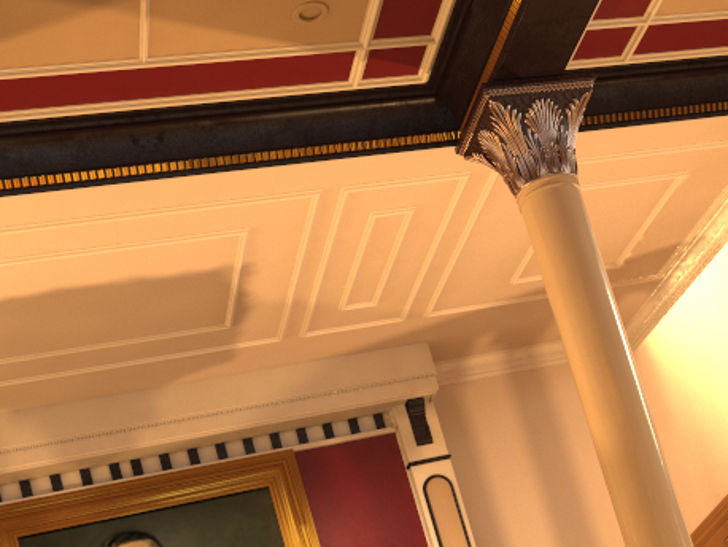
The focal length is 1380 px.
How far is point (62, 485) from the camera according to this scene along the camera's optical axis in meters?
11.8

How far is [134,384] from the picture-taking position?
38.1ft

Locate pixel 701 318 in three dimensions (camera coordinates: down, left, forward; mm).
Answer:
(372, -3295, 13714)

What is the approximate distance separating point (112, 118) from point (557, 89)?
233 cm

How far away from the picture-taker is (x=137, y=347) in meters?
11.0

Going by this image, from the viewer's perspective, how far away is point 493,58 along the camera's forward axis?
778 cm

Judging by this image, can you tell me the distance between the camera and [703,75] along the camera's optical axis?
8873mm

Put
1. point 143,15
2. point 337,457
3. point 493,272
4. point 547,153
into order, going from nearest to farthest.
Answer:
point 143,15 < point 547,153 < point 493,272 < point 337,457

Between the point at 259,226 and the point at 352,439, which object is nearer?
the point at 259,226

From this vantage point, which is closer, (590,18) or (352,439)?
(590,18)

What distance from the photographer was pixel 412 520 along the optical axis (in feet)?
39.5

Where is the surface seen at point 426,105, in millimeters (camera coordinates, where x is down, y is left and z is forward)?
(-935, -353, 8418)

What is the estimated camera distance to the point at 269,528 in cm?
1179

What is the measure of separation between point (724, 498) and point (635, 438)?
608 cm

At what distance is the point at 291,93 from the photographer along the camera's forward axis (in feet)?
26.6

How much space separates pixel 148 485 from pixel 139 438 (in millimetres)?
442

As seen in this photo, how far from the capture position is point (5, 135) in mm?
7808

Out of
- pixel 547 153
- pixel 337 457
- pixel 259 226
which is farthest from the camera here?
pixel 337 457

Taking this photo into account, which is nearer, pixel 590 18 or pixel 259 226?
pixel 590 18

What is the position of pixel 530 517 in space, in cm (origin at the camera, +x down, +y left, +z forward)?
(215, -146, 1248)

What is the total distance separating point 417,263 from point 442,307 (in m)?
1.02

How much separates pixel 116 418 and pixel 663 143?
481cm

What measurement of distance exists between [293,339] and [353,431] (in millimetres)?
1201
